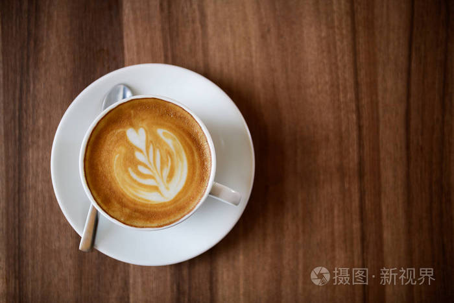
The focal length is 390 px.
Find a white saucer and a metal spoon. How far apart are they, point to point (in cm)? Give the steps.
White saucer: pixel (226, 167), depth: about 30.1 cm
Metal spoon: pixel (92, 211), depth: about 29.1 cm
Gap across the image: about 10.4 cm
Depth gap = 30.1 - 29.1 = 1.0 cm
Straight-line distance = sqrt(gap across the image^2 + depth gap^2) = sqrt(10.4^2 + 1.0^2) = 10.4 cm
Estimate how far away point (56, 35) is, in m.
0.331
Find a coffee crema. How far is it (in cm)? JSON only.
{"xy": [147, 163], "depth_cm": 28.7}
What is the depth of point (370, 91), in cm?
34.1
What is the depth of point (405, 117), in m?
0.343
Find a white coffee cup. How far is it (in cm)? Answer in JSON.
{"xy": [209, 191], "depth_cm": 27.3}
